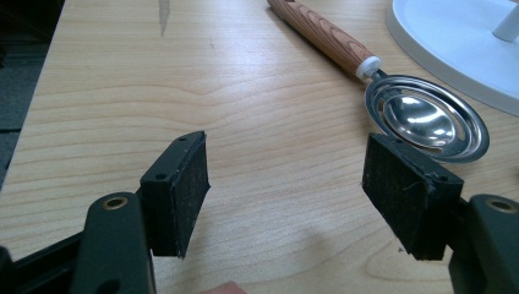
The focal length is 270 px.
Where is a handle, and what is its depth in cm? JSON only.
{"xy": [331, 39], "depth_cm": 19.3}
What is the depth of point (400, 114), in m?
0.161
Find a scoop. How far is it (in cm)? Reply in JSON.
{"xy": [420, 114], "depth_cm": 16.4}
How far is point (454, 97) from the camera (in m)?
0.171
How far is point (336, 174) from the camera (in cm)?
14.0
